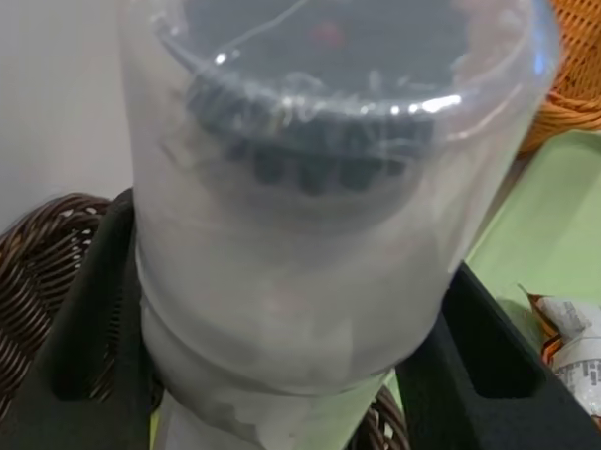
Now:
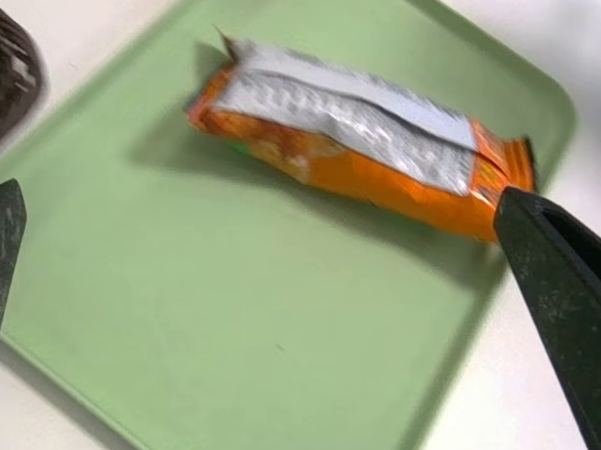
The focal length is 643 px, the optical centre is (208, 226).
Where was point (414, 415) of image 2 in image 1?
out of view
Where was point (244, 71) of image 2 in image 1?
[584, 358]
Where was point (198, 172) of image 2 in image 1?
out of view
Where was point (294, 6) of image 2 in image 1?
[590, 236]
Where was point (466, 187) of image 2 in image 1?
out of view
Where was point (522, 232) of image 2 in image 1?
on the gripper
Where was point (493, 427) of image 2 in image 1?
out of view
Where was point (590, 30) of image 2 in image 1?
out of view
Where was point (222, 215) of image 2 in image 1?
out of view
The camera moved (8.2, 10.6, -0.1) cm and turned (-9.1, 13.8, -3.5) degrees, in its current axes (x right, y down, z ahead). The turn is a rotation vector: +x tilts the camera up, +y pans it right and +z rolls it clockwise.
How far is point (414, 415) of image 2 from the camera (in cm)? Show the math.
Match in image 1: out of view, so can't triangulate
Depth ≈ 34.3 cm
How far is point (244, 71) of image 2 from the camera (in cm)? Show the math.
Match in image 1: (584, 358)
Lens distortion: small
With the camera's turn undone = (584, 358) rotated by (9.1, -13.8, 3.5) degrees = (389, 262)
Shift in y = 262 - 71 = 191 px
Pixels from centre = 262 - 226 = 36 px
Depth = (focal length × move down - pixels from centre × move ahead) / shift = (643 × 10.6 - 36 × (-0.1)) / 191 = (6815.8 - (-3.6)) / 191 = 6819.4 / 191 = 35.7 cm
